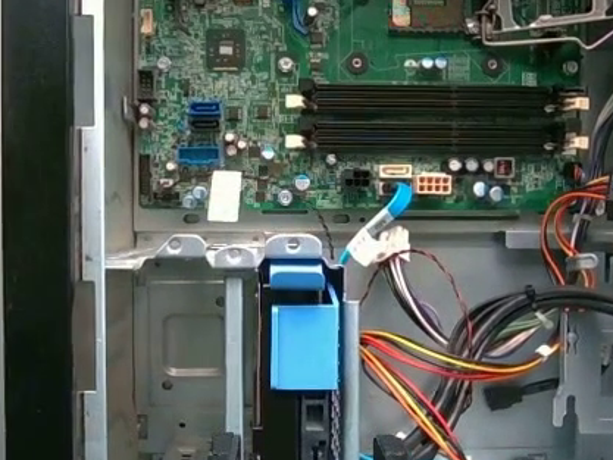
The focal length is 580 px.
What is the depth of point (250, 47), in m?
0.32
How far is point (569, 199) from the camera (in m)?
0.30
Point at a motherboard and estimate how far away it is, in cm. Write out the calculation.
Pixel: (331, 56)
Endpoints: (138, 44), (581, 44)
Apparent size = 581 - 138 = 443 px
Physical size ~ 24.1 cm
Distance = focal length * physical size / apparent size = 580 * 24.1 / 443 = 31.6 cm
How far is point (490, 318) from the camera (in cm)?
28.6
